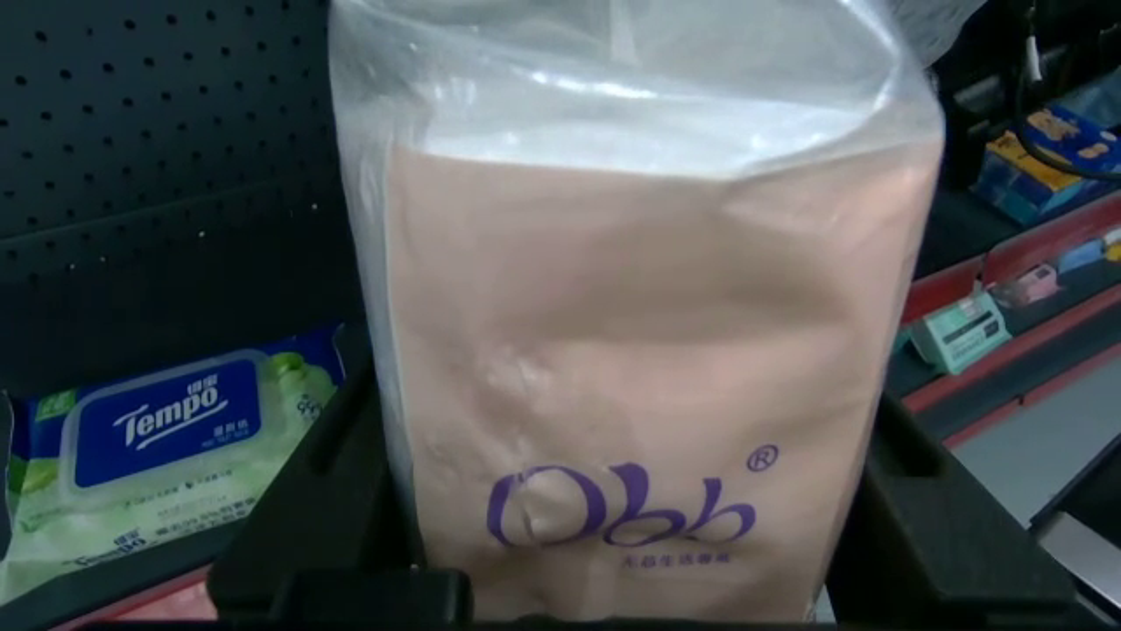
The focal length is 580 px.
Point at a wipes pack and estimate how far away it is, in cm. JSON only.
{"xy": [149, 454], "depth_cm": 32.6}
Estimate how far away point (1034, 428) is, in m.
1.445
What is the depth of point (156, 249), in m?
0.463
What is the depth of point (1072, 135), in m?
0.634
